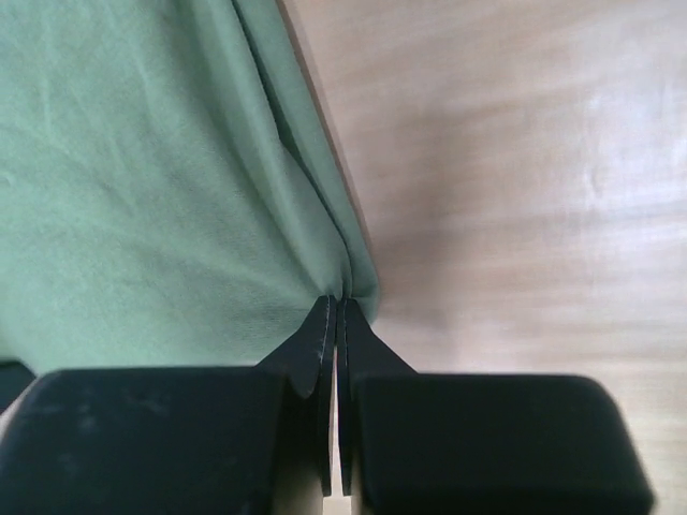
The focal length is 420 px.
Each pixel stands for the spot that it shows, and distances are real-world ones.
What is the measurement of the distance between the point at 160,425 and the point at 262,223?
4.57 inches

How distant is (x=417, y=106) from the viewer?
0.119 meters

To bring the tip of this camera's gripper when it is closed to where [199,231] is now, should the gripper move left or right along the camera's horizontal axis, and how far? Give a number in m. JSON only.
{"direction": "left", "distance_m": 0.051}

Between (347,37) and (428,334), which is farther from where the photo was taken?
(428,334)

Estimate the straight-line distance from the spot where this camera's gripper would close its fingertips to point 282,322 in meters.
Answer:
0.025

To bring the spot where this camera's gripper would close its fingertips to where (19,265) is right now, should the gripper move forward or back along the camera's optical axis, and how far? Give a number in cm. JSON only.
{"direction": "forward", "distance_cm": 4.6}

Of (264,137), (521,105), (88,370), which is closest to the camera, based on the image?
(88,370)

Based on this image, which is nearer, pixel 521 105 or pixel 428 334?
pixel 521 105

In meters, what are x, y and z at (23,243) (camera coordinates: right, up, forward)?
(-0.146, 0.006, 0.189)

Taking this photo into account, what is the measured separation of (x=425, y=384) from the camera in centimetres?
3.4

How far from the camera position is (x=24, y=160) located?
16.9 cm

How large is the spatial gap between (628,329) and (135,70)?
175mm

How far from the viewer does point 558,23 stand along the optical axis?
3.96 inches

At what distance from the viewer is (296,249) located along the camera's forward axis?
14.5 cm

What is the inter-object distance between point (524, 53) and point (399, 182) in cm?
4.7

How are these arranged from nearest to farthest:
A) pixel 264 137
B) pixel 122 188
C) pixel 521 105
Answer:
pixel 521 105, pixel 264 137, pixel 122 188

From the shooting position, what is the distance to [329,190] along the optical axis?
13.5 cm

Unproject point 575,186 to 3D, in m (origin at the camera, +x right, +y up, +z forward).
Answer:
(0.063, 0.019, 0.114)

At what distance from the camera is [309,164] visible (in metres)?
0.134

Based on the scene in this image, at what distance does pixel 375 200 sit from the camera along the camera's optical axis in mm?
134

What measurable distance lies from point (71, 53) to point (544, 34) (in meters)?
0.149

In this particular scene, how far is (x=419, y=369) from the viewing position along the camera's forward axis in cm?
15.6

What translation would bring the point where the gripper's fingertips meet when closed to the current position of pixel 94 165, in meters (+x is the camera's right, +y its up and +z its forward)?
(-0.092, 0.053, 0.009)

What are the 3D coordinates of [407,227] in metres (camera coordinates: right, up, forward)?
(0.020, 0.009, 0.134)

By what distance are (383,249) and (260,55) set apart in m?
0.071

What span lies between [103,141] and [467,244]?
0.438 feet
